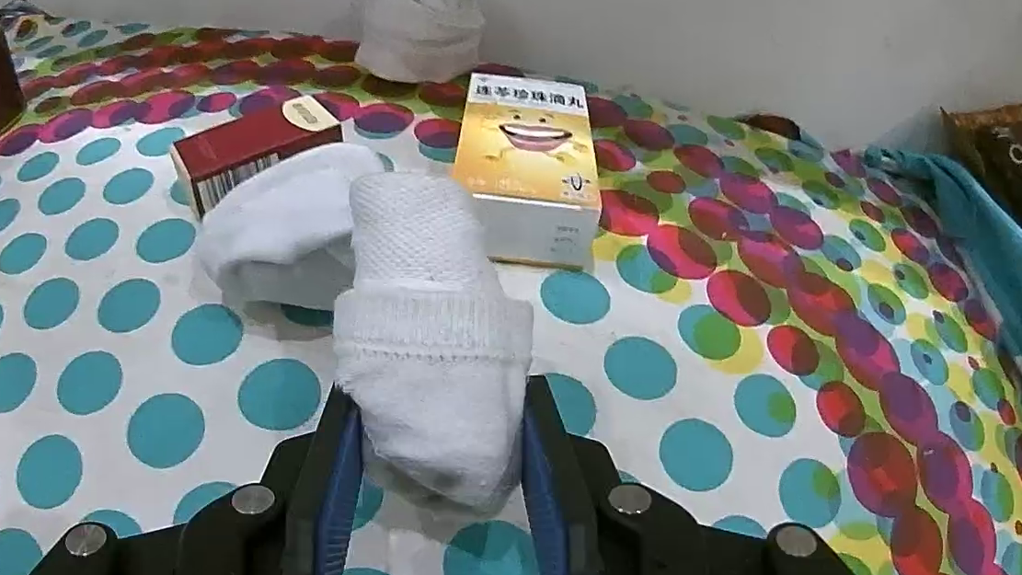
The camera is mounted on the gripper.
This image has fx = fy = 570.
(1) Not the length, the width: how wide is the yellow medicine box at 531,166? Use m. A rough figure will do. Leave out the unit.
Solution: 0.05
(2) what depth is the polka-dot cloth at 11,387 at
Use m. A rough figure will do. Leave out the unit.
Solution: 0.14
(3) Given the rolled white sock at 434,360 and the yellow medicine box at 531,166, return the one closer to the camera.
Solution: rolled white sock
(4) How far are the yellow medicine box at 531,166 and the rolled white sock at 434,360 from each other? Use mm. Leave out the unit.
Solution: 103
